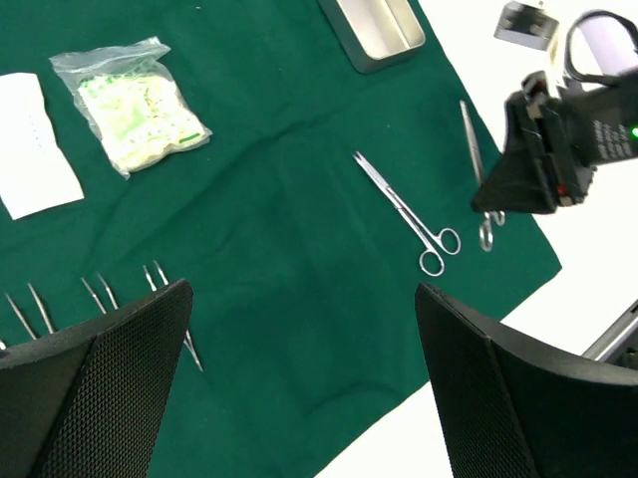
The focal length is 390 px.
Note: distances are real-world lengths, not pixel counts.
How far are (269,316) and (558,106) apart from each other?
11.09 inches

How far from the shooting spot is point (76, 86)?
32.0 cm

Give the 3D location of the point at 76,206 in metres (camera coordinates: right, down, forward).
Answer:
(-0.198, -0.029, 0.318)

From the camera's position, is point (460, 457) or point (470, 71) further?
point (470, 71)

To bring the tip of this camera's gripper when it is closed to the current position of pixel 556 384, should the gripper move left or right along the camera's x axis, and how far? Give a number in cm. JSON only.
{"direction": "right", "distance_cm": 4.3}

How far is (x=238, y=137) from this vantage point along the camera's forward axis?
1.230 ft

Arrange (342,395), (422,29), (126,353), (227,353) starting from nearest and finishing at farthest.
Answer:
(126,353) < (227,353) < (342,395) < (422,29)

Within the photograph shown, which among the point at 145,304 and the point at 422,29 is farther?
the point at 422,29

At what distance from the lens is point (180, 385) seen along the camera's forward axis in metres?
0.324

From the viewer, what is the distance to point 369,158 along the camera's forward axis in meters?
0.421

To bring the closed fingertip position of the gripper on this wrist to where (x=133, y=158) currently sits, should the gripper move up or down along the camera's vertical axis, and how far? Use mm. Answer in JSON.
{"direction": "up", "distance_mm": 87}

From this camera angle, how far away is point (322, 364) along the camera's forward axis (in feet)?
1.211

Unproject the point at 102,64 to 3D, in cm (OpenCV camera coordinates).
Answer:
(-18.4, -15.2, 33.0)

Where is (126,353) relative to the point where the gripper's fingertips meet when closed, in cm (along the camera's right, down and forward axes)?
(-4.3, 1.1, -5.0)

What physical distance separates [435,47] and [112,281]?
0.444m

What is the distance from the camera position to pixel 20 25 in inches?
12.76

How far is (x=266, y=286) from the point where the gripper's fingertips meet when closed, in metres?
0.219

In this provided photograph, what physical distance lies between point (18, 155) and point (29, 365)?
1.028ft

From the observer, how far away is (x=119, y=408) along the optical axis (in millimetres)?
96

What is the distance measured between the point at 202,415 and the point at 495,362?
30.5cm

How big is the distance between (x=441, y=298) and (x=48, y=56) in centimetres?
38.0

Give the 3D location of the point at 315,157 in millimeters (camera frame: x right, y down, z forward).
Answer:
(-2, -86, 400)

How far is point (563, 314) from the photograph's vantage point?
48.5 centimetres

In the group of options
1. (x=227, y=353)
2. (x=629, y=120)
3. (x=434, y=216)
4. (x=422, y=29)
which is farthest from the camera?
(x=422, y=29)

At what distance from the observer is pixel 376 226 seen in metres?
0.411

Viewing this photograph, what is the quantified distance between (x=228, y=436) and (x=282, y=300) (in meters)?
0.125
